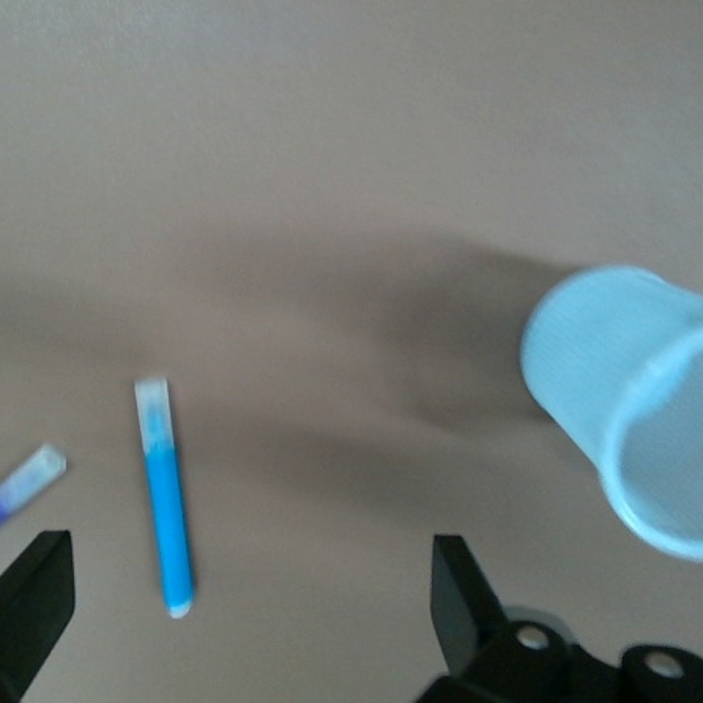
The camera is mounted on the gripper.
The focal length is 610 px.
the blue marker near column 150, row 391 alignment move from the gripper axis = left 6.0 cm / up 1.3 cm
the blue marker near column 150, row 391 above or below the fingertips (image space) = above
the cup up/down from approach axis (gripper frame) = up 1.7 cm
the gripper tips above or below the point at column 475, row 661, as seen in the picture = above
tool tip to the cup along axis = 12.3 cm
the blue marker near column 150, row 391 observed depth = 29.5 cm
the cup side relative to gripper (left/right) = right
